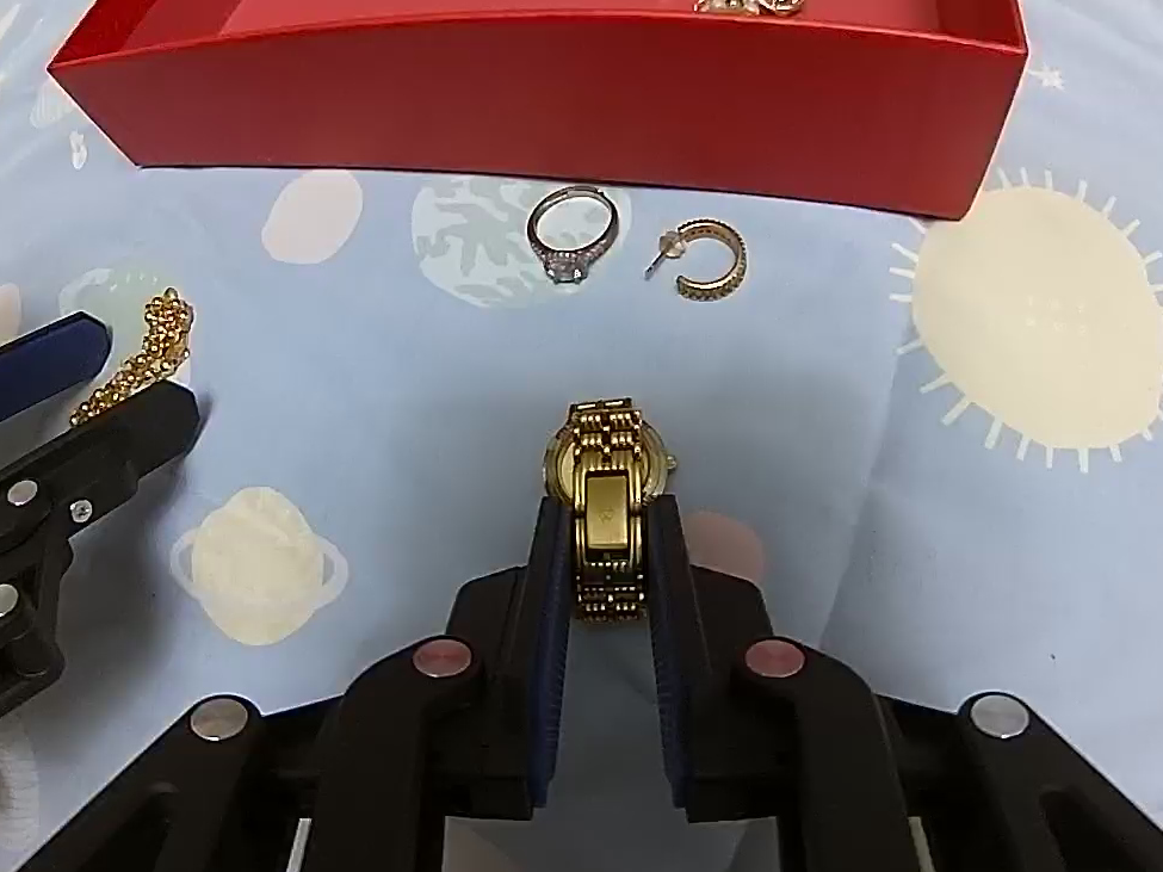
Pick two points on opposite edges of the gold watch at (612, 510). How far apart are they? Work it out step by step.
Physical span: about 3.9 cm
Edge pixels: (607, 400), (617, 620)
Span in pixels = sqrt((617 - 607)^2 + (620 - 400)^2) = 220 px
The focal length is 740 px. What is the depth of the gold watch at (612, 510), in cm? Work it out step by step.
Distance = focal length * physical span / span in pixels = 740 * 3.9 / 220 = 13.1 cm
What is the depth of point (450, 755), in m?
0.07
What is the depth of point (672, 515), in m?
0.11
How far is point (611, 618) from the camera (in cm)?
12.0
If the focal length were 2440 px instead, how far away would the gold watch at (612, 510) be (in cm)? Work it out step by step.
Distance = focal length * physical span / span in pixels = 2440 * 3.9 / 220 = 43.3 cm
